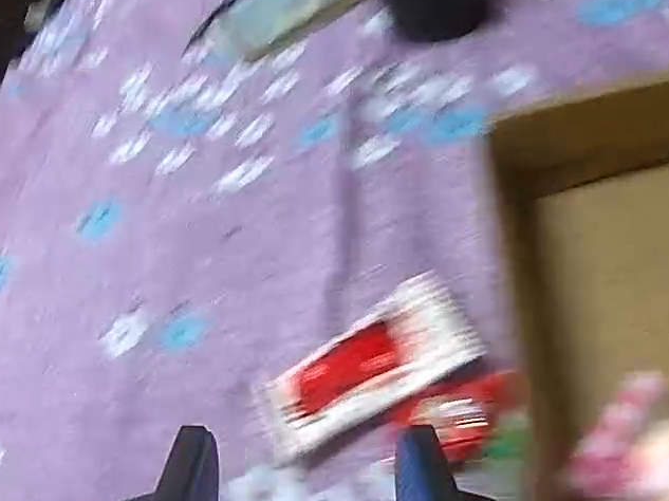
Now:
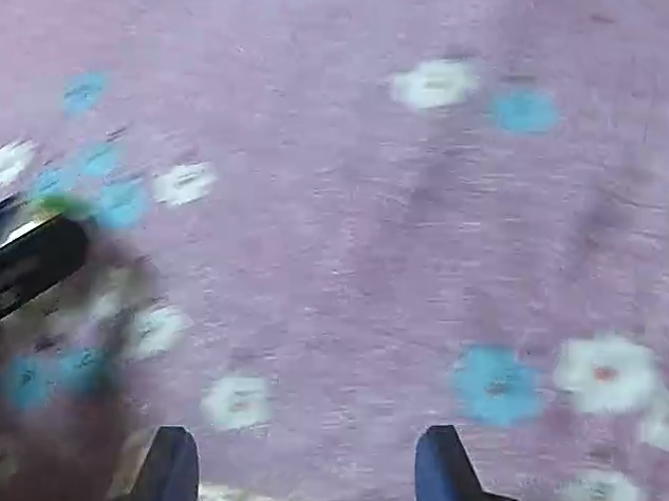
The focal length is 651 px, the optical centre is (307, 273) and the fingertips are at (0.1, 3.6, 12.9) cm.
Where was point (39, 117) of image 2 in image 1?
out of view
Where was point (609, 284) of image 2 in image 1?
[255, 433]
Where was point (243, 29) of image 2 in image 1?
[8, 335]
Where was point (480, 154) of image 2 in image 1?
[158, 374]
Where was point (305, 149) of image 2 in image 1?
[54, 411]
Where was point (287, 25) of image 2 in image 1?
[34, 323]
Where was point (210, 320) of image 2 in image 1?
out of view
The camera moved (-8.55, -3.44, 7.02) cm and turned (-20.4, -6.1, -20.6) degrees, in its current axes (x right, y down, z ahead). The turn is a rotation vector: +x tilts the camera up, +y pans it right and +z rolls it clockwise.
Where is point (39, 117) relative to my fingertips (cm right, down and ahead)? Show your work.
Same point in image 1: out of view, so can't triangulate
Estimated depth ≈ 27.8 cm
Right of the camera ≈ -12.4 cm
Down from the camera ≈ -7.2 cm
Offset = (right, down, depth) - fingertips = (-12.4, -7.2, 27.8) - (0.1, 3.6, 12.9) = (-12.5, -10.8, 14.9) cm
If I closed now, would that point be between the fingertips? no
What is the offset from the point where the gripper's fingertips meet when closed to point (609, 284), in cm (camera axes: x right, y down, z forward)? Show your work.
Same point in image 1: (255, 433)
Lens distortion: too large to triangulate
Estimated depth ≈ 17.3 cm
Right of the camera ≈ 8.7 cm
Down from the camera ≈ 0.3 cm
Offset = (right, down, depth) - fingertips = (8.7, 0.3, 17.3) - (0.1, 3.6, 12.9) = (8.6, -3.3, 4.4) cm
If I closed now, would that point be between the fingertips? no
